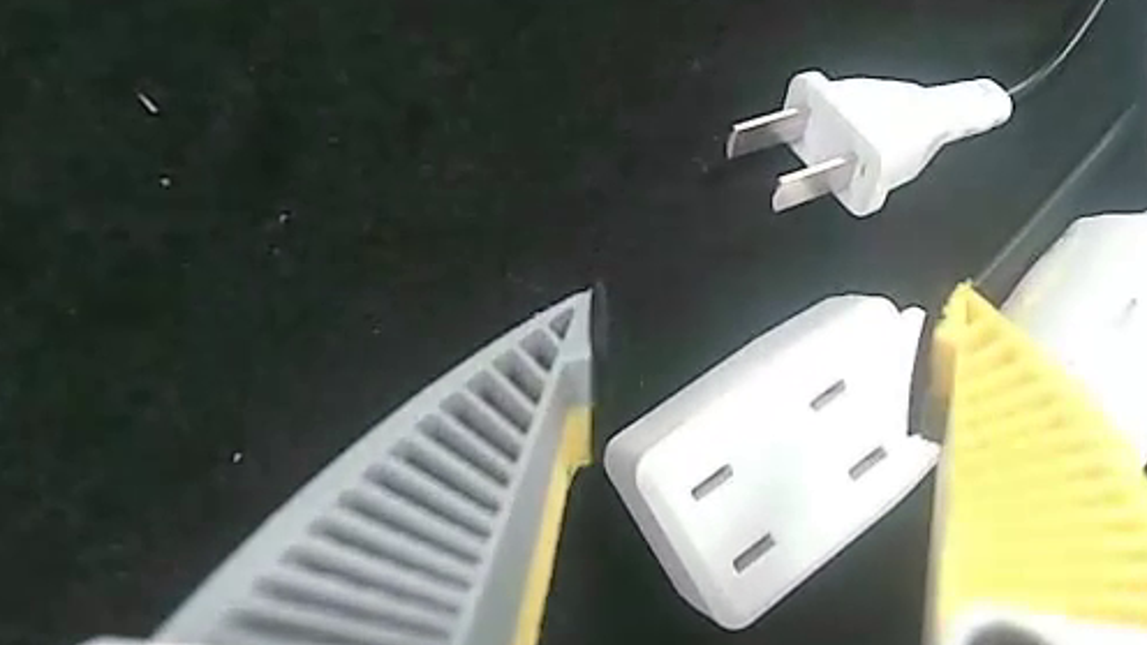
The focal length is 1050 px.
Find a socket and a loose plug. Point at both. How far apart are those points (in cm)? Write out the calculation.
Socket: pixel (768, 479), depth: about 14.4 cm
Loose plug: pixel (872, 142), depth: about 15.5 cm
Offset in the image plane: about 4.9 cm
Depth offset = 15.5 - 14.4 = 1.1 cm
Total distance = sqrt(offset in the image plane^2 + depth offset^2) = sqrt(4.9^2 + 1.1^2) = 5.0 cm
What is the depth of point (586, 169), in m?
0.16
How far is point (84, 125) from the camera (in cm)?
13.8
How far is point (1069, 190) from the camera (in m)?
0.18
